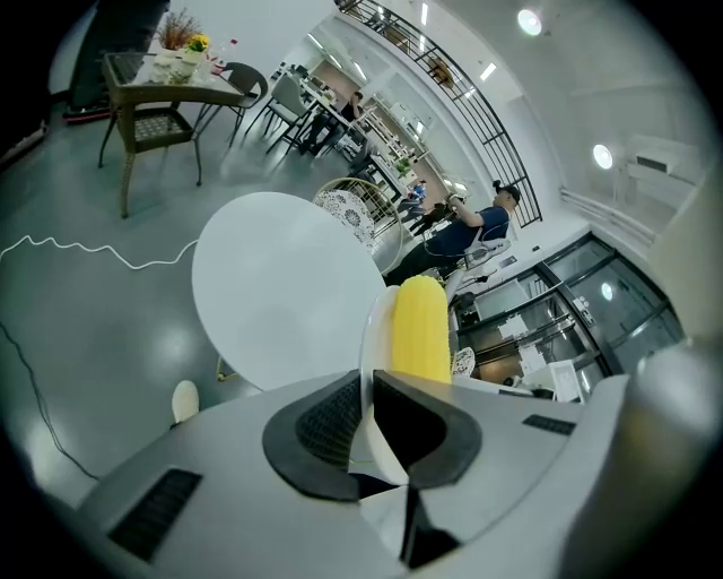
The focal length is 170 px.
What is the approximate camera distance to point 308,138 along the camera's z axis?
210.6cm

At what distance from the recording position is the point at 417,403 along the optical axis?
0.212 ft

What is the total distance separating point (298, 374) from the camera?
0.25 m

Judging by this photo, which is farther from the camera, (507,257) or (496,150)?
(507,257)

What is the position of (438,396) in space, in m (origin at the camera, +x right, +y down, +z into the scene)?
(0.034, 0.049, 0.066)

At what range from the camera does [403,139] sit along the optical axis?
3712mm

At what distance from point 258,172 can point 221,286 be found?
5.647 ft

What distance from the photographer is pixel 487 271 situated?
157.53 inches

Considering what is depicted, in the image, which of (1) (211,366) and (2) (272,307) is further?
(1) (211,366)

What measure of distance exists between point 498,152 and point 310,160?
435.5 centimetres

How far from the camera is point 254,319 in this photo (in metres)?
0.23

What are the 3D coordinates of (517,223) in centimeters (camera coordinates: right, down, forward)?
(432.5, -184.4, 365.7)

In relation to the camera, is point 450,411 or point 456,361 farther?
point 456,361

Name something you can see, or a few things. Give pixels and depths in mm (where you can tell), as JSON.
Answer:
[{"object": "corn", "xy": [418, 331], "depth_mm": 127}, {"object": "plate", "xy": [371, 338]}]

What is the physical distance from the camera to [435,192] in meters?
4.36

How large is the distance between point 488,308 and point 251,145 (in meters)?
5.47

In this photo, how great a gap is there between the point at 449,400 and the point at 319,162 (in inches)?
124.17

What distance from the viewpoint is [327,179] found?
2.23 meters
